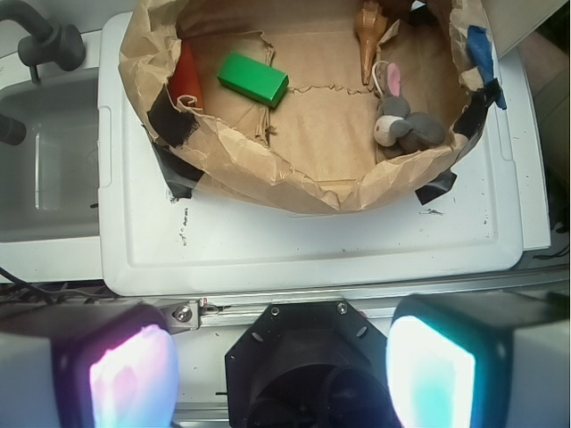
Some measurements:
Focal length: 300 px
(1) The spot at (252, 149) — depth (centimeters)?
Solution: The z-distance from the camera to the spot at (252, 149) is 16.1 cm.
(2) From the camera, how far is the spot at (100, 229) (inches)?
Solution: In this image, the depth of the spot at (100, 229) is roughly 11.5 in.
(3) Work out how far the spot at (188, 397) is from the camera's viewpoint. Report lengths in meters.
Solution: The estimated depth of the spot at (188, 397) from the camera is 0.276 m.
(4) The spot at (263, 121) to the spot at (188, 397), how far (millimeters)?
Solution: The spot at (188, 397) lies at a distance from the spot at (263, 121) of about 274 mm.
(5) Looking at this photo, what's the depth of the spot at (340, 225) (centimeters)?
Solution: The camera sees the spot at (340, 225) at a depth of 28.1 cm.
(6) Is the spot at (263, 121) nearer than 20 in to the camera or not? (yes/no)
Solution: yes
